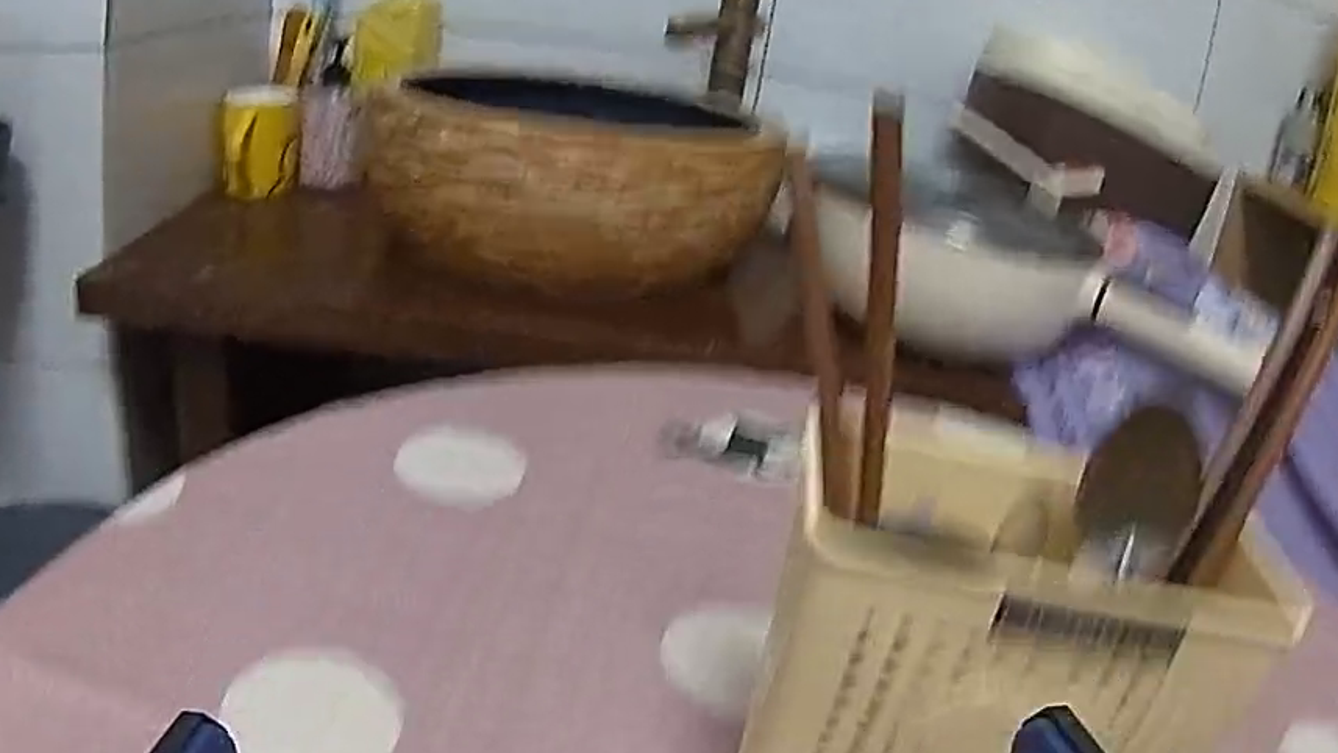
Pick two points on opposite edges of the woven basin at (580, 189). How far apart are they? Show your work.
Real size ~ 34.0 cm
Opposite edges: (366, 161), (766, 211)
Apparent size = sqrt((766 - 366)**2 + (211 - 161)**2) = 403 px
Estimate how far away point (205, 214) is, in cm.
86.7
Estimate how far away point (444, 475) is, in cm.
50.9
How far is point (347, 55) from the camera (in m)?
0.976
